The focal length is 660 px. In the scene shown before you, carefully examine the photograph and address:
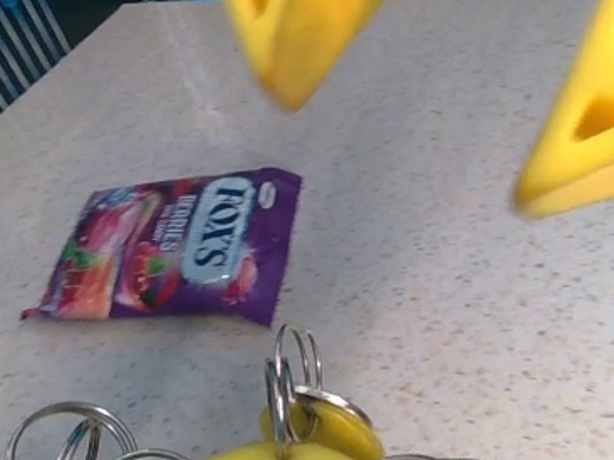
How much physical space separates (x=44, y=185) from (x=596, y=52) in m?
0.535

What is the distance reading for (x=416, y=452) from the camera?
0.995 ft

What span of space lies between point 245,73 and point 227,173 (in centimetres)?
18.1

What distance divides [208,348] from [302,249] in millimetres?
89

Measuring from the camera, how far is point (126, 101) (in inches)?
24.41

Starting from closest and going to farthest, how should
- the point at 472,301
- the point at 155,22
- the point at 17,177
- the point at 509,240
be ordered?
the point at 472,301
the point at 509,240
the point at 17,177
the point at 155,22

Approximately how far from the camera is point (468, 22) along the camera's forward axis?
0.578m

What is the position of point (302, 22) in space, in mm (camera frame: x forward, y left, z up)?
(101, 1, 32)

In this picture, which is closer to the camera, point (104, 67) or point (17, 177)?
point (17, 177)

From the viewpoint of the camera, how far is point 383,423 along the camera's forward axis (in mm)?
318

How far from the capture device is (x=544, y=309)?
34.6 centimetres

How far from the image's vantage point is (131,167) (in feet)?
1.753

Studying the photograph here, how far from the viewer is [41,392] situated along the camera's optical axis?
1.246ft

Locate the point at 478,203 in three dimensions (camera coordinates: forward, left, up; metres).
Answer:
(0.413, -0.107, 0.016)

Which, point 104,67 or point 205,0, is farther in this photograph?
point 205,0

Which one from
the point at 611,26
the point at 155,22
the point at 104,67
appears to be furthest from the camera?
the point at 155,22

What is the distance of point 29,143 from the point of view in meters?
0.607

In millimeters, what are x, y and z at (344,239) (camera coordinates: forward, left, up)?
(417, -24, -6)

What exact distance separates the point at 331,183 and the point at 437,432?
0.669ft

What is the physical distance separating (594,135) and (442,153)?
0.381m

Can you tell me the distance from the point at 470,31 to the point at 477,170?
0.613 ft

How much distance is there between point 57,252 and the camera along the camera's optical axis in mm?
474
